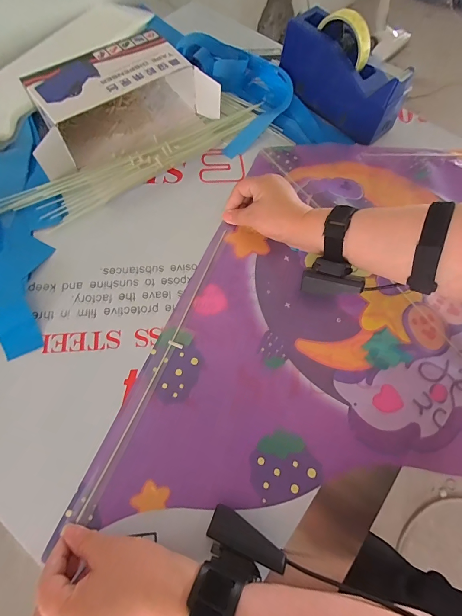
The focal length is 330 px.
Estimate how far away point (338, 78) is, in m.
0.46
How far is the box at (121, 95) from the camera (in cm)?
47.7
